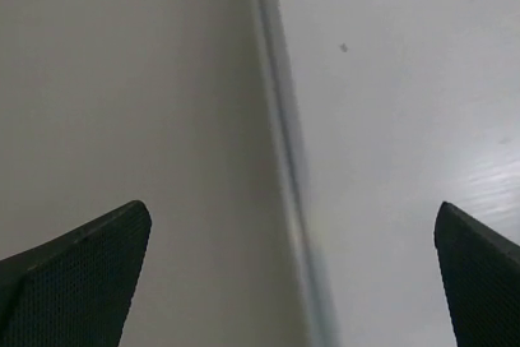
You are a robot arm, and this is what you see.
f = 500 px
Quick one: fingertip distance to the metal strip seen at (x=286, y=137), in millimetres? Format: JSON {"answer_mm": 259}
